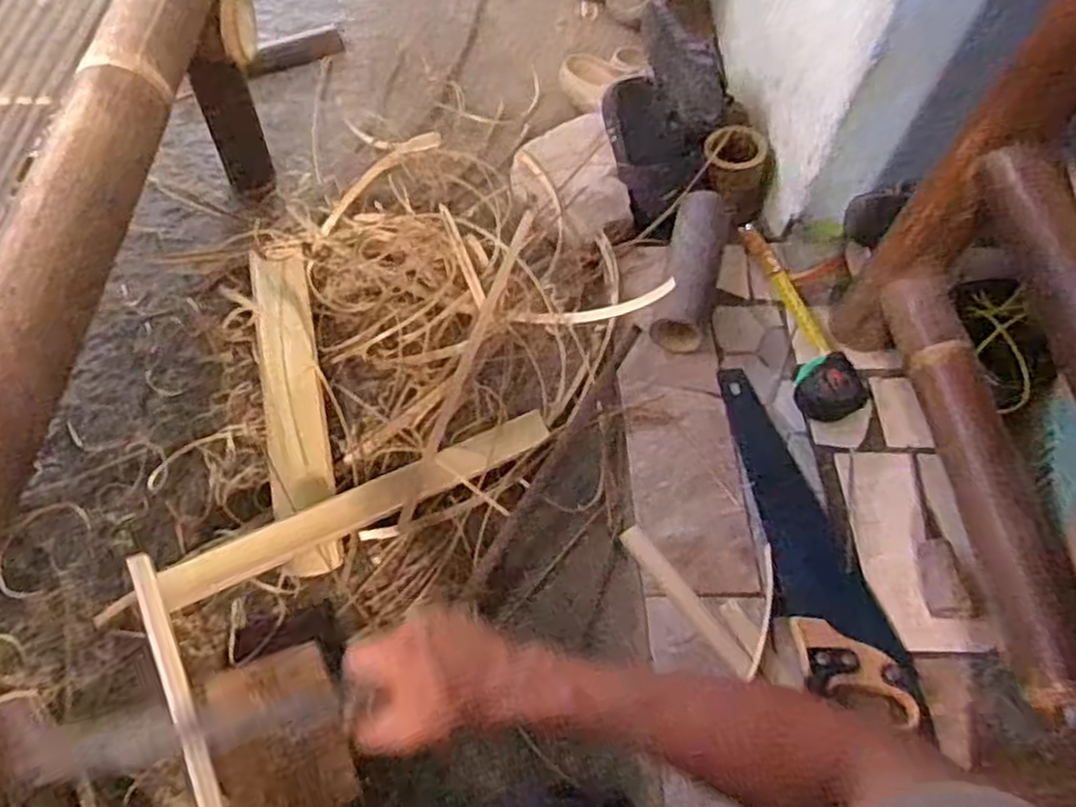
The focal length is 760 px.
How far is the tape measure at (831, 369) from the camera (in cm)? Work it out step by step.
Opposite edges: (739, 228), (865, 406)
True size ~ 28.5 cm
Size in pixels = sqrt((865 - 739)**2 + (406 - 228)**2) = 218 px
Depth = focal length * true size / size in pixels = 760 * 28.5 / 218 = 99.4 cm
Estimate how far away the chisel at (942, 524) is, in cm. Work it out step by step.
Opposite edges: (921, 453), (955, 619)
True size ~ 19.1 cm
Size in pixels = sqrt((955 - 921)**2 + (619 - 453)**2) = 169 px
Depth = focal length * true size / size in pixels = 760 * 19.1 / 169 = 85.9 cm
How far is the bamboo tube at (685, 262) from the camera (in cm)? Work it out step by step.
Opposite edges: (712, 191), (673, 353)
True size ~ 22.0 cm
Size in pixels = sqrt((712 - 673)**2 + (353 - 191)**2) = 167 px
Depth = focal length * true size / size in pixels = 760 * 22.0 / 167 = 100.1 cm
